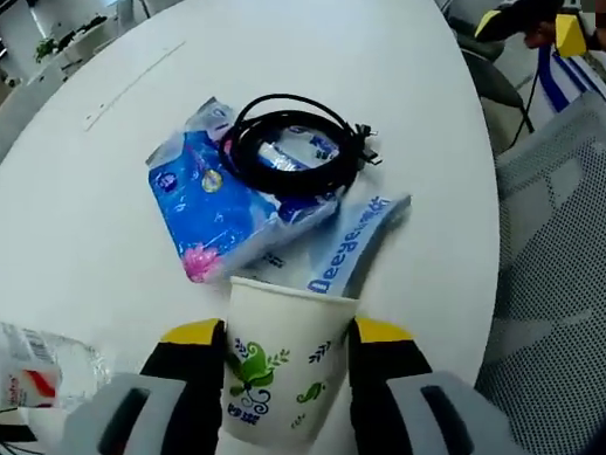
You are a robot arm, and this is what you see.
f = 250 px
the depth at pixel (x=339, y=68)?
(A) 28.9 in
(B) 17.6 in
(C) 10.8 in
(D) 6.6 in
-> C
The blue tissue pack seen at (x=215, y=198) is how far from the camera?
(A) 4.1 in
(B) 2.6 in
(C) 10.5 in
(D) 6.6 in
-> D
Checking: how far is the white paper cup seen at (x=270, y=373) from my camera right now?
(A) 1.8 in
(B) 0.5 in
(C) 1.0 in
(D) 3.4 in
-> D
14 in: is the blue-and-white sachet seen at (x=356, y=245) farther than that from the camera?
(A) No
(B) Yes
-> A
